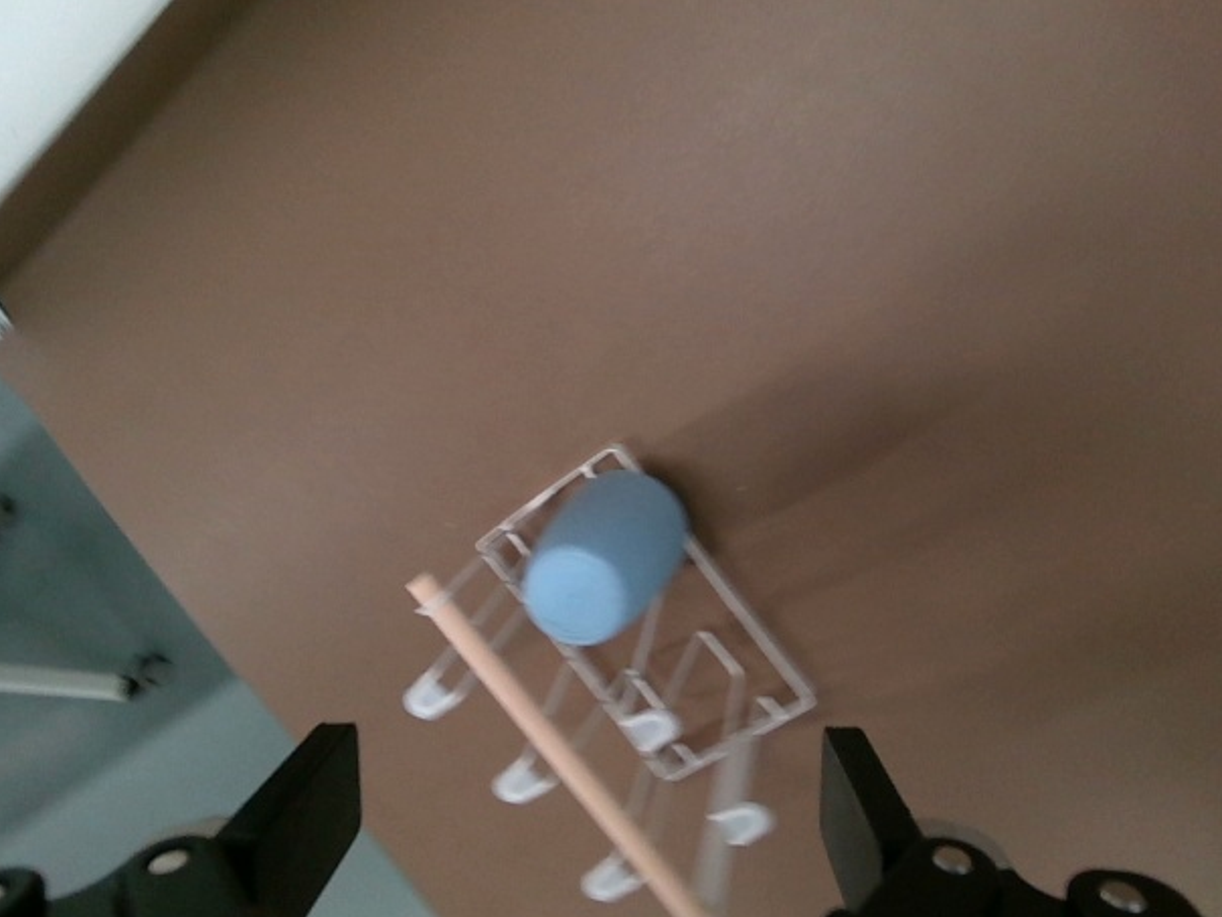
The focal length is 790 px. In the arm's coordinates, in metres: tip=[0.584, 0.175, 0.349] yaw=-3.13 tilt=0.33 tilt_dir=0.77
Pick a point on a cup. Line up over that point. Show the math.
Cup: at (597, 559)
Spot straight below the gripper: (765, 371)
Error right in the image ≈ -0.065 m
Error up in the image ≈ -0.060 m
Image right, in the arm's axes = (cos(yaw), sin(yaw)) = (cos(-3.13), sin(-3.13)) = (-1.000, -0.012)
Image up, in the arm's axes = (-sin(yaw), cos(yaw)) = (0.012, -1.000)
Move = error right × image right + error up × image up = -0.065 × (-1.000, -0.012) + (-0.060) × (0.012, -1.000) = (0.064, 0.061) m
Target = tip + move = (0.584, 0.175) + (0.064, 0.061) = (0.648, 0.236) m
Distance to move = √(0.064² + 0.061²) = 0.088 m
Lined up to begin with (within 0.02 m)? 0.088 ≥ 0.02, so no
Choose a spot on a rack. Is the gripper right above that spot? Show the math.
Rack: at (777, 677)
Spot straight below the gripper: (765, 371)
Error right in the image ≈ 0.014 m
Error up in the image ≈ -0.217 m
Image right, in the arm's axes = (cos(yaw), sin(yaw)) = (cos(-3.13), sin(-3.13)) = (-1.000, -0.012)
Image up, in the arm's axes = (-sin(yaw), cos(yaw)) = (0.012, -1.000)
Move = error right × image right + error up × image up = 0.014 × (-1.000, -0.012) + (-0.217) × (0.012, -1.000) = (-0.017, 0.217) m
Target = tip + move = (0.584, 0.175) + (-0.017, 0.217) = (0.567, 0.392) m
Distance to move = √((-0.017)² + 0.217²) = 0.218 m
Lined up (within 0.02 m)? 0.218 ≥ 0.02, so no
